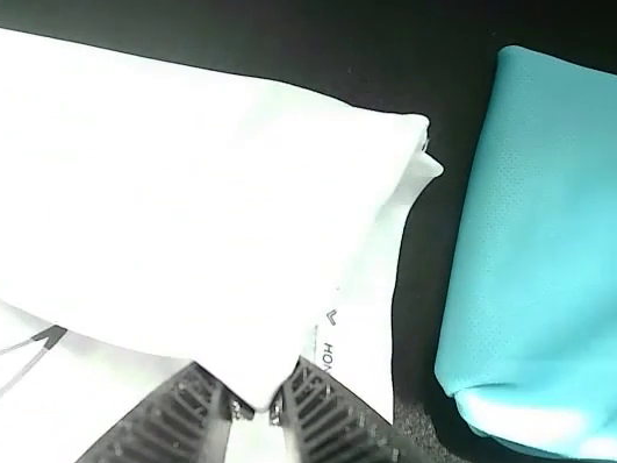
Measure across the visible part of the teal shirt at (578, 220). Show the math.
Physical size ≈ 14.0 cm
Endpoints: (538, 454), (604, 73)
Size in pixels = √((604 − 538)² + (454 − 73)²) = 387 px
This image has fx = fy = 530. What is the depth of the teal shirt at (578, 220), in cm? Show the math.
Distance = focal length × physical size ÷ size in pixels = 530 × 14.0 ÷ 387 = 19.2 cm
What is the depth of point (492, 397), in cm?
17.2
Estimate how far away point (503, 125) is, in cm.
19.7
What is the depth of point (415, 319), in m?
0.207
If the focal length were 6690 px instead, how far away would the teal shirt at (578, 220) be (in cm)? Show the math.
Distance = focal length × physical size ÷ size in pixels = 6690 × 14.0 ÷ 387 = 242.0 cm
